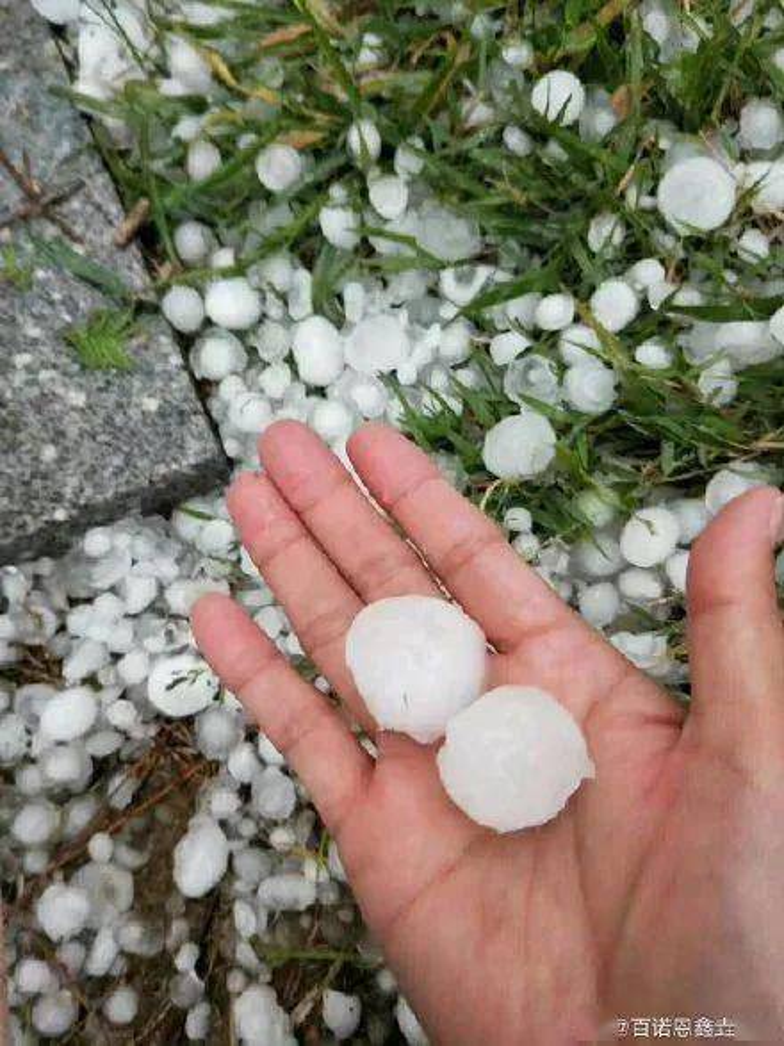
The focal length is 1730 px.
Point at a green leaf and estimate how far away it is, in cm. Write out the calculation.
Position in the image: (81, 266)
Edges: (31, 239), (132, 296)
Size in pixels = sqrt((132 - 31)^2 + (296 - 239)^2) = 116 px
Actual size ≈ 3.9 cm
Distance from the camera = focal length * actual size / size in pixels = 1730 * 3.9 / 116 = 58.2 cm
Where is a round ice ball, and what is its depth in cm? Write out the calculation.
Position in the image: (514, 758)
Edges: (446, 790), (578, 727)
Size in pixels = sqrt((578 - 446)^2 + (790 - 727)^2) = 146 px
Actual size ≈ 3.7 cm
Distance from the camera = focal length * actual size / size in pixels = 1730 * 3.7 / 146 = 43.8 cm
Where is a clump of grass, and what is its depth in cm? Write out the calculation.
Position in the image: (104, 339)
Edges: (75, 353), (134, 323)
Size in pixels = sqrt((134 - 75)^2 + (353 - 323)^2) = 66 px
Actual size ≈ 2.2 cm
Distance from the camera = focal length * actual size / size in pixels = 1730 * 2.2 / 66 = 57.7 cm
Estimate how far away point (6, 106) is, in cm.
59.0
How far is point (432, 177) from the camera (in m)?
0.55
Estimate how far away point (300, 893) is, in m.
0.53
